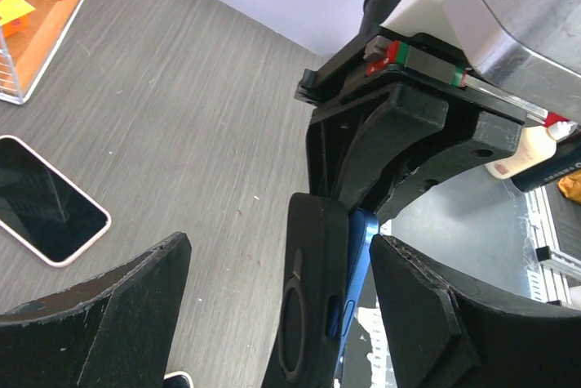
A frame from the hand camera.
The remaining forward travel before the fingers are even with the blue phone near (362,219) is 1.8 centimetres.
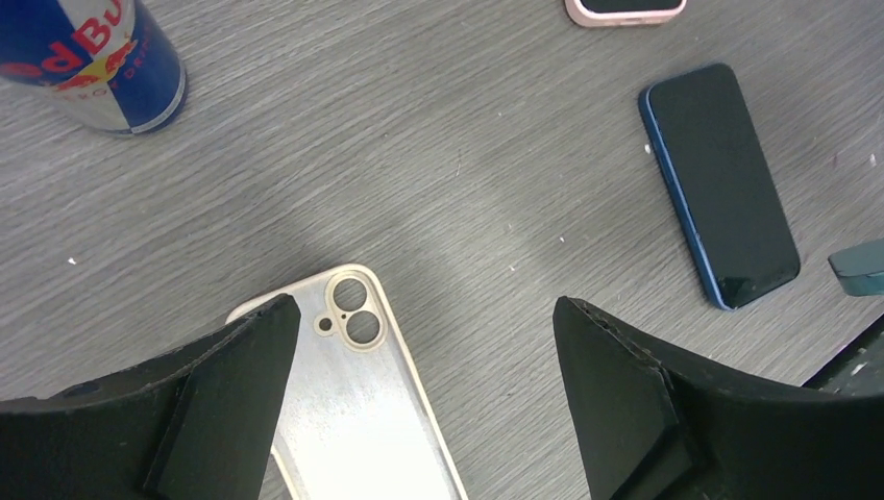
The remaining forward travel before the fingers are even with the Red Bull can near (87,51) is 5.2 centimetres.
